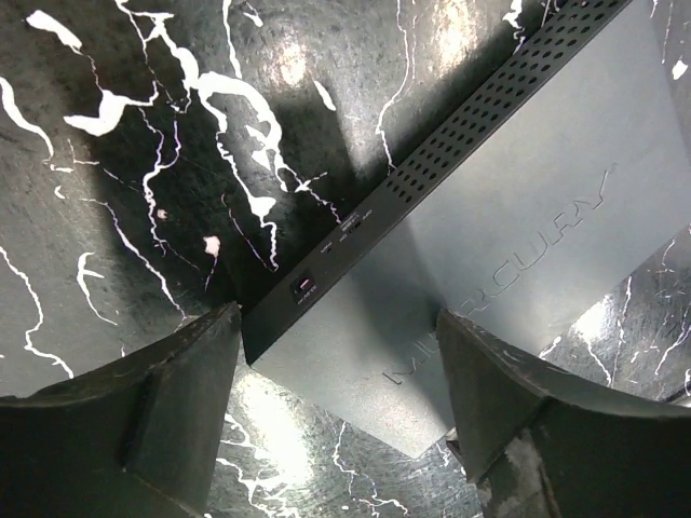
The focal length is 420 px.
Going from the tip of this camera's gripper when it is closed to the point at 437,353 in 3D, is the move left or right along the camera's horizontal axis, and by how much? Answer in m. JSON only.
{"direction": "right", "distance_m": 0.036}

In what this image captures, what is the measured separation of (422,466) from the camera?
0.774 ft

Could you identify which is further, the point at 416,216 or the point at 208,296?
the point at 208,296

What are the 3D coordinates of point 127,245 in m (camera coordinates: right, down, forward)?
(-0.068, -0.005, 0.129)

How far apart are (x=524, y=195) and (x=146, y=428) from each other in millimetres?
122

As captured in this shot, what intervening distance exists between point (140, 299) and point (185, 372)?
5.6 centimetres

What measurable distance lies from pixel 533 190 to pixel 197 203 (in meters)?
0.107

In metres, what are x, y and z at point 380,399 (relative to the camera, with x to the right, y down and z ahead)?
(0.013, 0.052, 0.159)

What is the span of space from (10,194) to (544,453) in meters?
0.143

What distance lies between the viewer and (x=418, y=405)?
0.168m

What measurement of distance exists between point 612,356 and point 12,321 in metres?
0.286

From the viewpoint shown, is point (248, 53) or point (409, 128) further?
point (409, 128)

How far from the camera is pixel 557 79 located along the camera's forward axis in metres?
0.118

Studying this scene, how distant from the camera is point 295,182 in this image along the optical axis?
13.7cm

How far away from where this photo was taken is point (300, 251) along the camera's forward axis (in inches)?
5.87

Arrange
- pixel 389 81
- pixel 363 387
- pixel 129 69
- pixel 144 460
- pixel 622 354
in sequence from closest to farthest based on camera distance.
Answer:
1. pixel 144 460
2. pixel 129 69
3. pixel 389 81
4. pixel 363 387
5. pixel 622 354

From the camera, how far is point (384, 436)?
6.73 inches

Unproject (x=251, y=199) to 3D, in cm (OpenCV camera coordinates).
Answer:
(-3.1, -2.0, 13.5)

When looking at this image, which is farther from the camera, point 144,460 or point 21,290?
point 21,290

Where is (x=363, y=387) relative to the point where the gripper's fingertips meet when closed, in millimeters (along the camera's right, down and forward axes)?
(8, 26, 4)

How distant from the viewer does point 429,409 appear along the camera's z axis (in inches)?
6.75

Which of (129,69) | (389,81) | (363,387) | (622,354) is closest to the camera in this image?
(129,69)

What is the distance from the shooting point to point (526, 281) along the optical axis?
0.503 ft

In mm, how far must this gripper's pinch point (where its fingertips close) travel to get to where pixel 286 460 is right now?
93

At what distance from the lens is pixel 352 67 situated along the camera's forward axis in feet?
0.411

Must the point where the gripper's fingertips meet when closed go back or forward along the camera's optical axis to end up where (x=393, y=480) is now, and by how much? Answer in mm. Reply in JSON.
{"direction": "forward", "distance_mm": 85}

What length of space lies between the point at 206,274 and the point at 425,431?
4.37 inches
